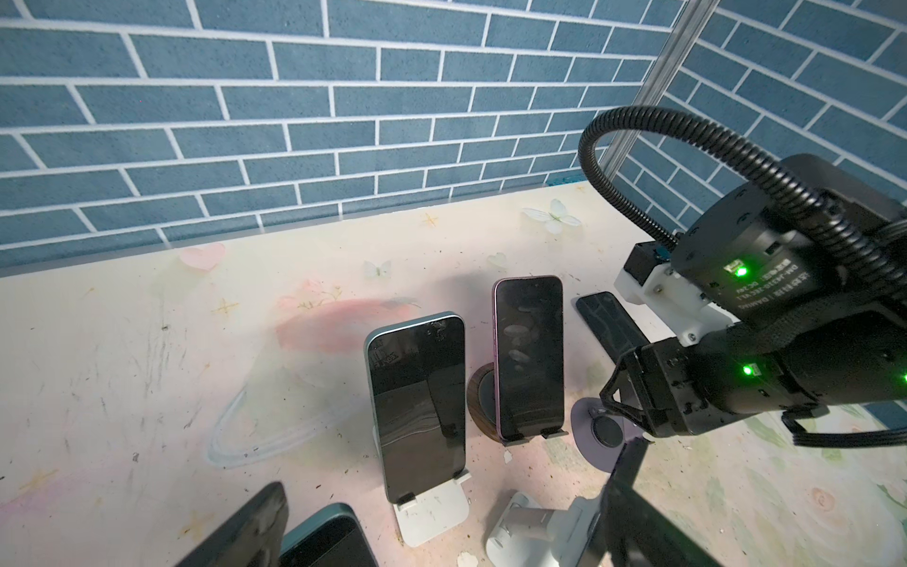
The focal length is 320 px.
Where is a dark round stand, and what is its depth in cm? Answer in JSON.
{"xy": [603, 432], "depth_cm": 36.0}
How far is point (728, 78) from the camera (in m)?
0.55
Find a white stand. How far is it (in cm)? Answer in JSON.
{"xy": [436, 511], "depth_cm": 29.0}
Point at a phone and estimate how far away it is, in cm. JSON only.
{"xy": [414, 351], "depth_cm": 21.1}
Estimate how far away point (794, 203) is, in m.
0.12
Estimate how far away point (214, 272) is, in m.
0.41
